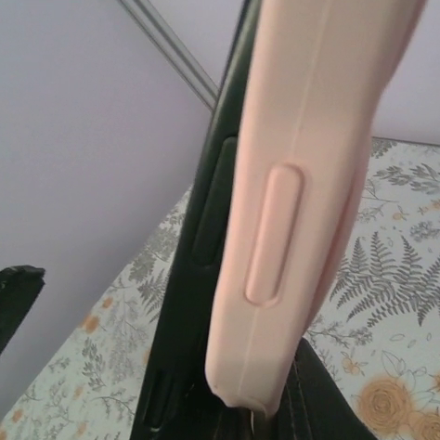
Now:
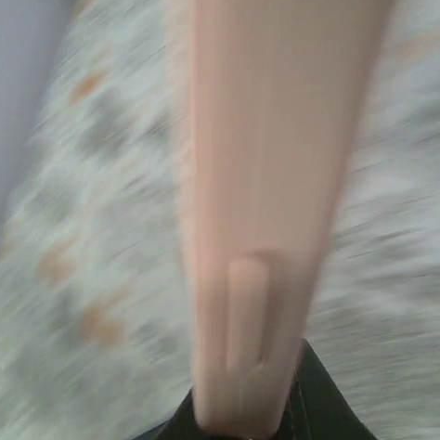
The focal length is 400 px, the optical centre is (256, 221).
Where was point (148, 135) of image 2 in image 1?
hidden
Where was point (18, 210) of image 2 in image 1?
[124, 289]
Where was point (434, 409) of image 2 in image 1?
out of view
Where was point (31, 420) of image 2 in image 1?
out of view
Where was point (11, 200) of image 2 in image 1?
[117, 277]
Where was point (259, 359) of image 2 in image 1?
moved
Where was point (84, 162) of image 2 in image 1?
hidden
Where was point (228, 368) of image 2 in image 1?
moved
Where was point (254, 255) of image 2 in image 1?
moved
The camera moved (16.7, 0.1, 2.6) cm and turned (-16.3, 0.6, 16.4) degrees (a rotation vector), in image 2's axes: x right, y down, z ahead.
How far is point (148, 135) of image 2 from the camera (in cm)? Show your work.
Same point in image 1: hidden, so can't triangulate
Depth by eye ~ 40.2 cm
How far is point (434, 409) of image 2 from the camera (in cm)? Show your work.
Same point in image 1: out of view, so can't triangulate
Depth by eye ~ 18.6 cm
